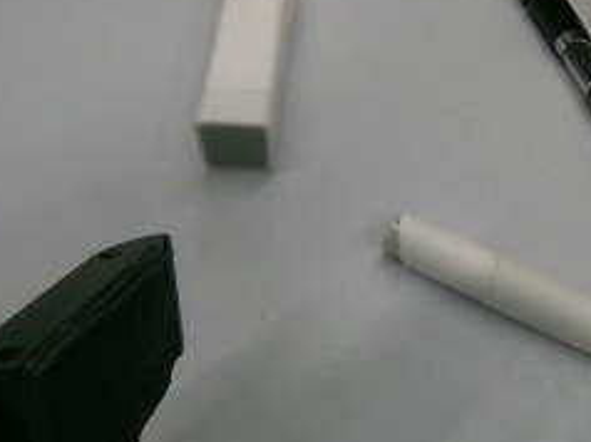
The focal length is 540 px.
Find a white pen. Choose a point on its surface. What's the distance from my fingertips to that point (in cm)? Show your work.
Where the fingertips would meet: at (419, 251), depth ~ 11.2 cm
White pen: at (433, 252), depth ~ 13.4 cm
Forward = object depth - fingertip depth = 13.4 - 11.2 = 2.2 cm
Right of the fingertips ~ 0.6 cm
Down from the fingertips ~ 0.1 cm
Distance = sqrt(forward**2 + right**2 + down**2) = sqrt(2.2**2 + 0.6**2 + 0.1**2) = 2.3 cm
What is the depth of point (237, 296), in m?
0.132
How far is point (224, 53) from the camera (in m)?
0.149
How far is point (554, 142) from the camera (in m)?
0.172
